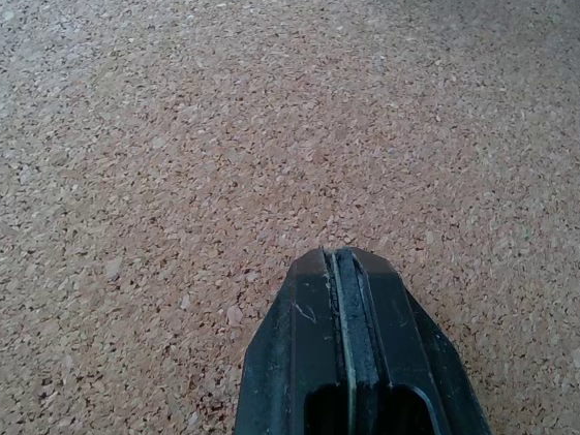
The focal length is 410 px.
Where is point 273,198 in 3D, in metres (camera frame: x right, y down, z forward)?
(-0.005, -0.005, 0.114)

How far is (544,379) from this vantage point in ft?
0.321

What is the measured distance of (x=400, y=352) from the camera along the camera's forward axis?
0.201ft

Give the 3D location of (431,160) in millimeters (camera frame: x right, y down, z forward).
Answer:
(43, -17, 124)

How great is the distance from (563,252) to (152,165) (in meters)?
0.119

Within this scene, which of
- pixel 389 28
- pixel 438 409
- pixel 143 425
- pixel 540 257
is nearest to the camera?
pixel 438 409

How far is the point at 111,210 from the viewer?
0.108 metres

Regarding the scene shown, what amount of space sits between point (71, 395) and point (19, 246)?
0.040 m

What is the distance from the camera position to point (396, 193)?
118 mm

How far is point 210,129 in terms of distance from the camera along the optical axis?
122 millimetres

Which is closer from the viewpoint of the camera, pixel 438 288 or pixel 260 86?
pixel 438 288

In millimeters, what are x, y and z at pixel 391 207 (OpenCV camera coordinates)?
(29, -3, 116)

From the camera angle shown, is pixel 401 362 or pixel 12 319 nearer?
pixel 401 362

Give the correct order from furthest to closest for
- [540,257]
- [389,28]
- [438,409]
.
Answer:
[389,28] > [540,257] > [438,409]

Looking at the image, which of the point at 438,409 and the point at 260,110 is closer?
the point at 438,409

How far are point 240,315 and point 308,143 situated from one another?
0.055 meters

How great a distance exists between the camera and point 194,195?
0.112 m

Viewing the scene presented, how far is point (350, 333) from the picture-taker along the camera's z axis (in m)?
0.066

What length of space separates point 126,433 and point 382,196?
0.086 metres

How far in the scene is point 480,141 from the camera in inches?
5.07

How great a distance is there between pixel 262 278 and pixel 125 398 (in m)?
0.041

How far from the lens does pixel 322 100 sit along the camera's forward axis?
13.1 centimetres
